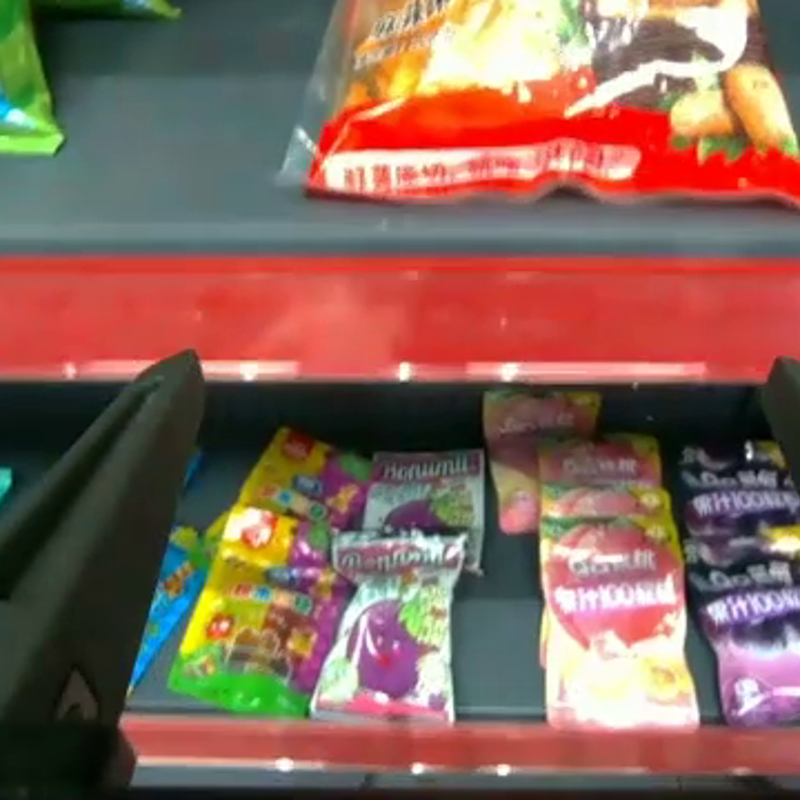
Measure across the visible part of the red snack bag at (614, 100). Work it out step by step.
Physical size ≈ 15.9 cm
Endpoints: (318, 95), (784, 104)
Size in pixels = √((784 − 318)² + (104 − 95)²) = 466 px
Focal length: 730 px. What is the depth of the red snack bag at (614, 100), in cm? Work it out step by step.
Depth = focal length × physical size / size in pixels = 730 × 15.9 / 466 = 24.9 cm
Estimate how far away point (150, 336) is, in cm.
24.0
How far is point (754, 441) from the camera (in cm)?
68.7
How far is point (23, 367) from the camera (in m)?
0.246
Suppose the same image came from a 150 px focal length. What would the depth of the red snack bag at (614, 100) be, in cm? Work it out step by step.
Depth = focal length × physical size / size in pixels = 150 × 15.9 / 466 = 5.1 cm
